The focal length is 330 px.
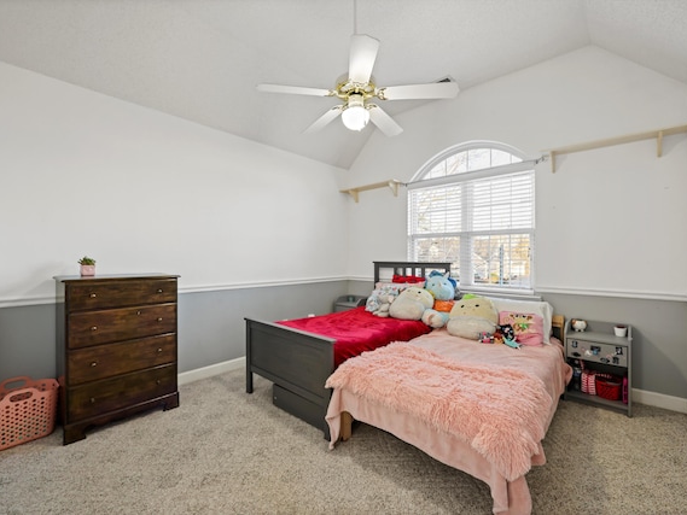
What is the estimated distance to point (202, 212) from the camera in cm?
353

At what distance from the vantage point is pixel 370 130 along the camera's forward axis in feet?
15.8

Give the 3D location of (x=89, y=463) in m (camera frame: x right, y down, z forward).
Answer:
(-1.61, 1.31, 2.07)

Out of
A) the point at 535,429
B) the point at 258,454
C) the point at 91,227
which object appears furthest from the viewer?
the point at 91,227

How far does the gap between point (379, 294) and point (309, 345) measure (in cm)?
148

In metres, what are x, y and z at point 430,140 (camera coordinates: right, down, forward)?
(1.11, -1.50, 4.27)

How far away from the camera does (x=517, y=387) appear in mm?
1927

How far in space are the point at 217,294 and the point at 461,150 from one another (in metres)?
3.36

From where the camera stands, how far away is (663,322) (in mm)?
2893

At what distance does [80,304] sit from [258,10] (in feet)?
8.58

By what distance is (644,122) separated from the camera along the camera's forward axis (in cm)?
291

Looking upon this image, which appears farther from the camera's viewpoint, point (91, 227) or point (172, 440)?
point (91, 227)

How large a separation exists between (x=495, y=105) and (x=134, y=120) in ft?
12.2

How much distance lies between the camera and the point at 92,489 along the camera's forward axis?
1.85 m

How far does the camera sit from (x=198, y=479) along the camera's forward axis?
194 cm

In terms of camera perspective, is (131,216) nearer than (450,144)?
Yes

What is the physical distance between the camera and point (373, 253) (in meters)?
4.93

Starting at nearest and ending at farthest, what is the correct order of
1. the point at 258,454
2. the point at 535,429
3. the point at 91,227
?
the point at 535,429 < the point at 258,454 < the point at 91,227

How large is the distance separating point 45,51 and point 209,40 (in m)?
1.20

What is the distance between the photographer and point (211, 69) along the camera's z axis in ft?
10.2

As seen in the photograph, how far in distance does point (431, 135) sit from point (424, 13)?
5.49 ft

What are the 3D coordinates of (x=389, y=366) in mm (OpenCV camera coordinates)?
(310, 739, 2266)
